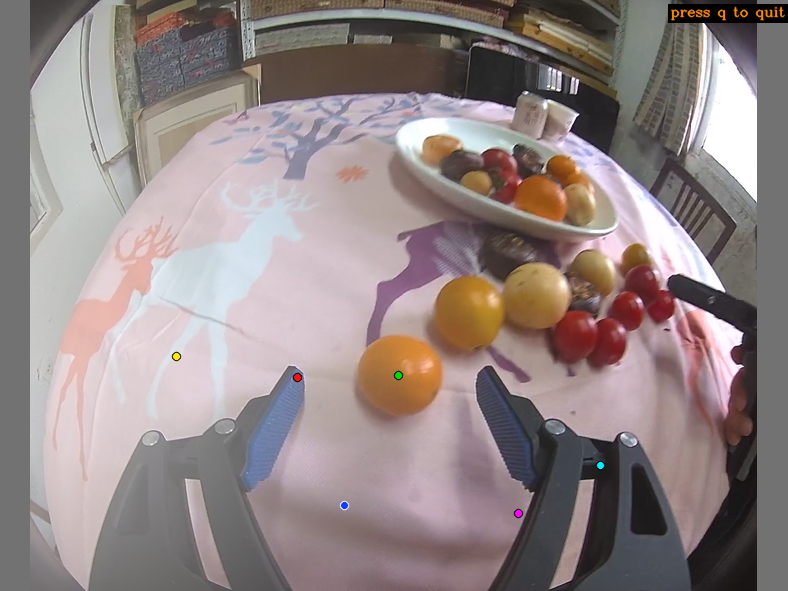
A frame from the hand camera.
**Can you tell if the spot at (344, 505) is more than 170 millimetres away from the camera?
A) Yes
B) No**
B)

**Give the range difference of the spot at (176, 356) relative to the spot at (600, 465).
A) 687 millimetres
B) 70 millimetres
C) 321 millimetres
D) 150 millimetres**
B)

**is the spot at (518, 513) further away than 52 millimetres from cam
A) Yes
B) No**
A)

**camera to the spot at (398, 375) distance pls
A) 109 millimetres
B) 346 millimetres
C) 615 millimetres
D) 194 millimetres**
A)

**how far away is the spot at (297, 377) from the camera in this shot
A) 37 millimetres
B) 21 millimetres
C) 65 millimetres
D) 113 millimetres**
D)

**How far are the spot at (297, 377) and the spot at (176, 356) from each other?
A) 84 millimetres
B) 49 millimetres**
A)

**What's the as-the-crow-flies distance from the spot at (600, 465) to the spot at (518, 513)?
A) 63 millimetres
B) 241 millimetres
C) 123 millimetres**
A)

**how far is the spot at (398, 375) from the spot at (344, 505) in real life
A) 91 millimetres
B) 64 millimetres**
B)

